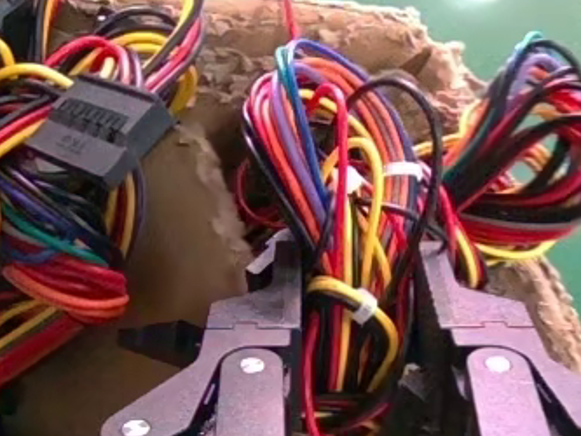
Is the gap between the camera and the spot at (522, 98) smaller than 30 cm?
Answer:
yes
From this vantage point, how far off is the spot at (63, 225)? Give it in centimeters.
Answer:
Looks like 14.2 cm.
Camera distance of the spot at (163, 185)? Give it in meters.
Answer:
I'd say 0.159 m.
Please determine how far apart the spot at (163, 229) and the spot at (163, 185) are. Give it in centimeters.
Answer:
Roughly 0.9 cm in a straight line.
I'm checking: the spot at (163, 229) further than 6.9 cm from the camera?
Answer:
yes
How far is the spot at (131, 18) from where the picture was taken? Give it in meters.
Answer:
Roughly 0.159 m from the viewpoint.
